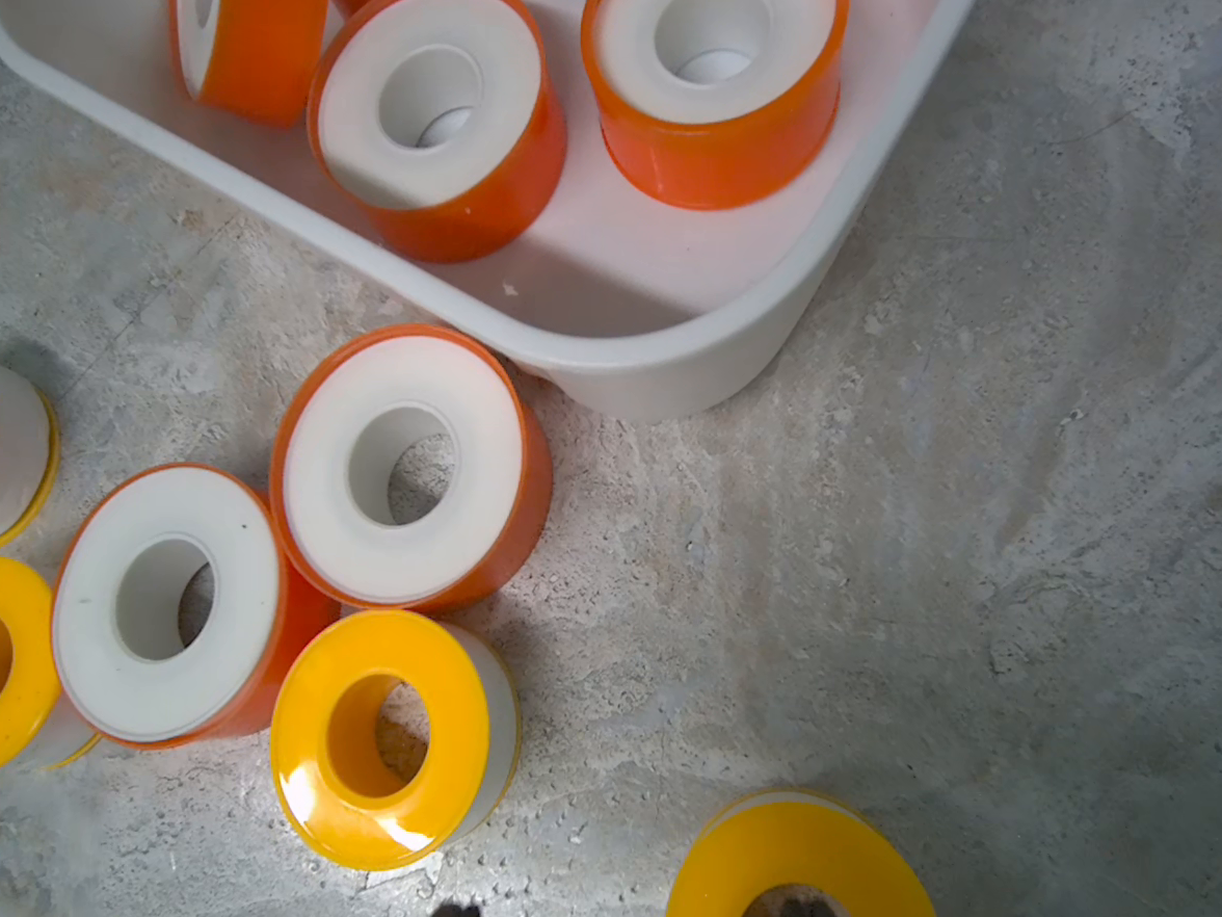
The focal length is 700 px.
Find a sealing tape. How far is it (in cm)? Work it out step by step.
Pixel: (716, 14)
Edge pixels: (585, 67), (839, 67)
Apparent span = 839 - 585 = 254 px
Physical span ≈ 6.5 cm
Distance from the camera = focal length × physical span / apparent span = 700 × 6.5 / 254 = 17.9 cm
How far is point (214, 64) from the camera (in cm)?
20.7
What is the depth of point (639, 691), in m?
0.183
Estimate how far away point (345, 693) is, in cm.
17.4
